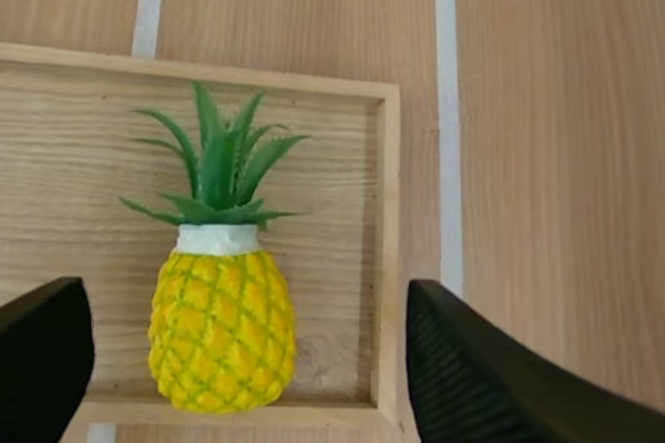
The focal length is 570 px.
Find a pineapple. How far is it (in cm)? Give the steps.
Position in the image: (222, 328)
Opposite edges: (201, 410), (217, 109)
Span in pixels = sqrt((217 - 201)^2 + (410 - 109)^2) = 301 px
Real span ≈ 11.7 cm
Depth = focal length * real span / span in pixels = 570 * 11.7 / 301 = 22.2 cm
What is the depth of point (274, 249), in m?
0.274
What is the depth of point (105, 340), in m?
0.254
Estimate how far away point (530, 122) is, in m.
0.319
